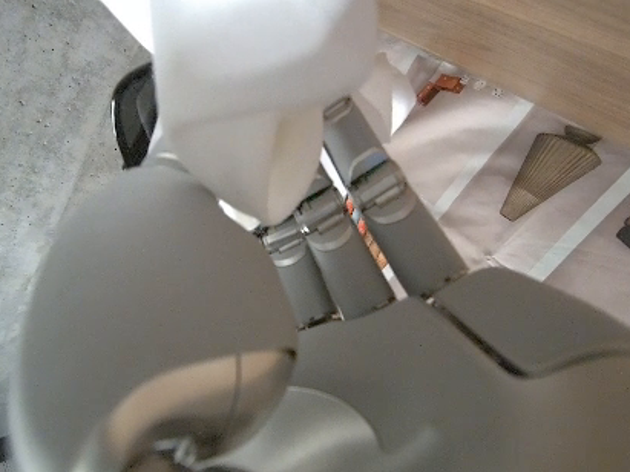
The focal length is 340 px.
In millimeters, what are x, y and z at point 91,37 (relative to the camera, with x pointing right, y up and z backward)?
(-446, 363, -627)

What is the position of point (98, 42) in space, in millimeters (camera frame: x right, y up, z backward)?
(-440, 362, -642)

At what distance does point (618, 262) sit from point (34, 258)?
1129 millimetres

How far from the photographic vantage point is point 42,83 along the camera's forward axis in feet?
1.985

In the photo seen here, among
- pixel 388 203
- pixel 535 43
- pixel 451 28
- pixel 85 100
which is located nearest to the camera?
pixel 388 203

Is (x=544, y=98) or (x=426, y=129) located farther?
(x=426, y=129)

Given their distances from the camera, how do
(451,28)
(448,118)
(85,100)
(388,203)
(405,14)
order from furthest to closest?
(85,100) > (448,118) > (405,14) > (451,28) > (388,203)

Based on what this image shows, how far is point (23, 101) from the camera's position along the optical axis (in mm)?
600

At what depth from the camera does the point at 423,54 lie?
59.3 centimetres

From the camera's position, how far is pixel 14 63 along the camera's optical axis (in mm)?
558

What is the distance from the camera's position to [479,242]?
534mm

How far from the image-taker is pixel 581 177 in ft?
1.606

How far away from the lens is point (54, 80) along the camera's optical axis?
2.029 ft

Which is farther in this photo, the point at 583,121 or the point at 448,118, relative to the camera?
the point at 448,118

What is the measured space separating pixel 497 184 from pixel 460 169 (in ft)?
0.176

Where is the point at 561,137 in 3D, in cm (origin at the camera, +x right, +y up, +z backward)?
(32.6, 12.2, -50.6)

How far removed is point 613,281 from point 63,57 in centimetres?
93.9

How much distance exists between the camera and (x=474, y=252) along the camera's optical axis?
21.08 inches

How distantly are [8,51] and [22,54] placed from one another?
0.82 inches

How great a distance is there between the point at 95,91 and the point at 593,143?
0.870m

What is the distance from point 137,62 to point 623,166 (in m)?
0.854

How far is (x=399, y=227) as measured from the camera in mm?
101

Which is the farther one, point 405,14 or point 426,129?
point 426,129
